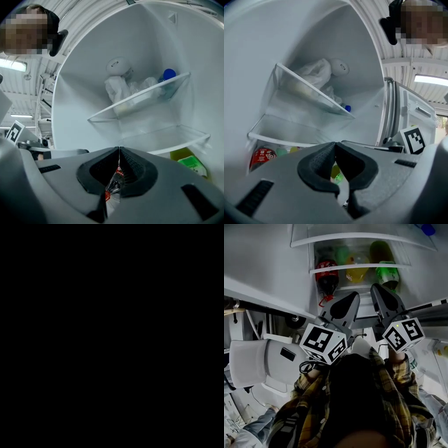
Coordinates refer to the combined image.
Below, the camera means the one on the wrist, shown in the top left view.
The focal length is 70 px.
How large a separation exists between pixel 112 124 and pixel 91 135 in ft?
0.60

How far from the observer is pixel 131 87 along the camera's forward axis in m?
0.28

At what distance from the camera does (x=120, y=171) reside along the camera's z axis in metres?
0.23

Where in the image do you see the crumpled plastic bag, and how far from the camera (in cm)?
(117, 88), 32.5 cm

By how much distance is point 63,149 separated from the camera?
0.608 ft

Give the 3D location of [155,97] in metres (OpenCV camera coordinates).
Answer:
(0.192, -0.064, 0.251)

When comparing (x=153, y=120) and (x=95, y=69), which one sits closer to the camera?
(x=95, y=69)

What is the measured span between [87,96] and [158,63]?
16.38 inches

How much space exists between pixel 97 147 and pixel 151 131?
340mm

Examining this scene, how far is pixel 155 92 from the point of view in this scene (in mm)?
213

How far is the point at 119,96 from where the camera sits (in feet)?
1.10

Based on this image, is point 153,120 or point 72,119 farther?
point 153,120

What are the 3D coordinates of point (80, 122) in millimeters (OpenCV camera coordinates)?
(-138, 46, 279)

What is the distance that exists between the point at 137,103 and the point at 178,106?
0.22 meters

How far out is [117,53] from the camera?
229mm

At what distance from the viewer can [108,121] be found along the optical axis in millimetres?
425

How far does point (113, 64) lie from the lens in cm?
27.6
